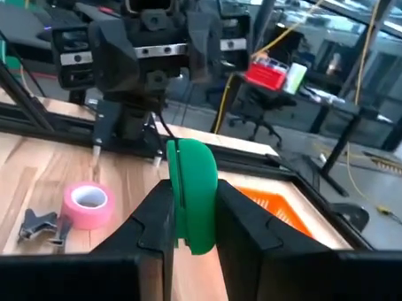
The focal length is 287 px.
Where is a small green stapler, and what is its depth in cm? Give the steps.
Pixel: (193, 195)
Edges: (189, 138), (202, 254)
Size in pixels = sqrt((202 - 189)**2 + (254 - 138)**2) = 117 px
Real size ~ 3.8 cm
Depth = focal length * real size / size in pixels = 287 * 3.8 / 117 = 9.3 cm
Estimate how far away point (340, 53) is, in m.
3.666
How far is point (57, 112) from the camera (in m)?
0.573
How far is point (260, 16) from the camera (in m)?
3.568
